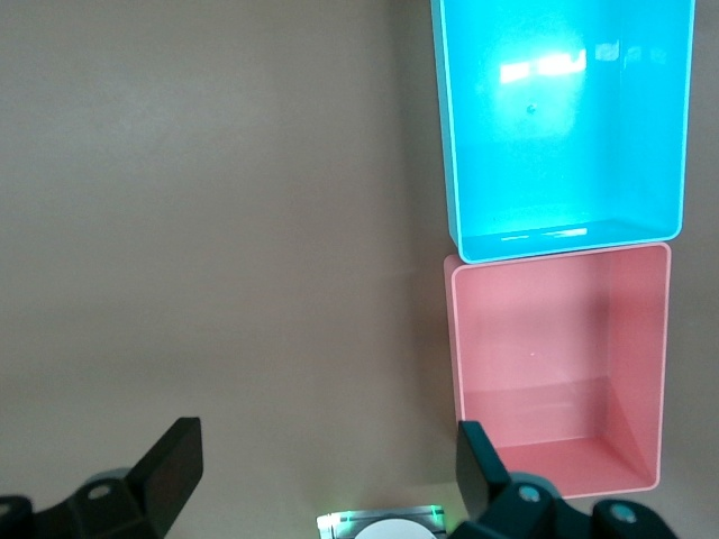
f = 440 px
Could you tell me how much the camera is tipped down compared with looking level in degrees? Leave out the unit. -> 77
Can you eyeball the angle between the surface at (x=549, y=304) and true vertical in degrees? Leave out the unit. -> 90
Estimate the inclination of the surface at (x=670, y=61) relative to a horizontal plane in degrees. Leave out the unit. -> 82
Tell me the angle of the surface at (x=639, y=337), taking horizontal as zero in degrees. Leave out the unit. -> 81
